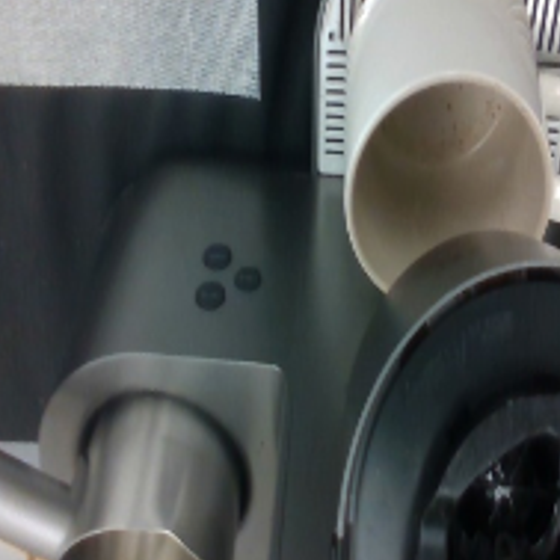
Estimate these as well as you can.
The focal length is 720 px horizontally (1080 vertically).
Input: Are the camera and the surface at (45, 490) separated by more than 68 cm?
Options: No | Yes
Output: No
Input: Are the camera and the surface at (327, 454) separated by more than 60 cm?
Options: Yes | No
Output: No
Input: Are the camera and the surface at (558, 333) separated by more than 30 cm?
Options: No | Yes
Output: No
